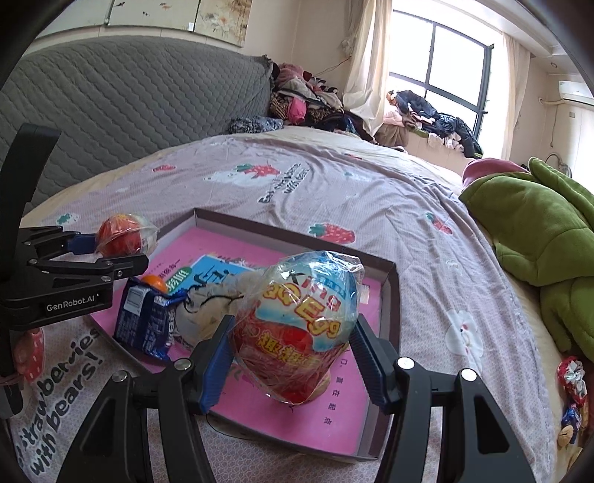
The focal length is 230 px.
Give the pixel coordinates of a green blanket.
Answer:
[538, 230]

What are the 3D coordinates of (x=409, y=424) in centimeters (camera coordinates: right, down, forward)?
(3.2, 4.6, 4.6)

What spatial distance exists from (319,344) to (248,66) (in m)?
1.708

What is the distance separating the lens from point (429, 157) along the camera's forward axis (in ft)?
6.932

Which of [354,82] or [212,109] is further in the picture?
[354,82]

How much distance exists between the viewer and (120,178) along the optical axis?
458 mm

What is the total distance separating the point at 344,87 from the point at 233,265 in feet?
8.387

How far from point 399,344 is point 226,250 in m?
0.233

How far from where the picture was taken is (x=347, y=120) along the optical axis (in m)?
1.618

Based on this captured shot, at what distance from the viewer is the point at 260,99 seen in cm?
132.3

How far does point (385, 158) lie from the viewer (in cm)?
96.8

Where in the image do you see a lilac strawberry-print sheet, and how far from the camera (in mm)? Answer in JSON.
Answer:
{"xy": [334, 186], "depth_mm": 505}

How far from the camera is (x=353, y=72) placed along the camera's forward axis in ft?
5.593

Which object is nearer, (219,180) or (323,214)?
(323,214)

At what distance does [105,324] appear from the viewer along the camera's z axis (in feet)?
0.555

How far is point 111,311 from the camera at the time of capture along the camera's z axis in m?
0.183

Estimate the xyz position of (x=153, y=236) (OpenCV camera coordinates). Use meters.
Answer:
(-0.126, -0.021, 0.175)

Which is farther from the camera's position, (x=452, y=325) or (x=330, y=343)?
(x=452, y=325)

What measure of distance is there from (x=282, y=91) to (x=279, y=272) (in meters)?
1.935

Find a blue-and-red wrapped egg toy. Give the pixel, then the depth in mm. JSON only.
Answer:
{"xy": [301, 323], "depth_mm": 89}
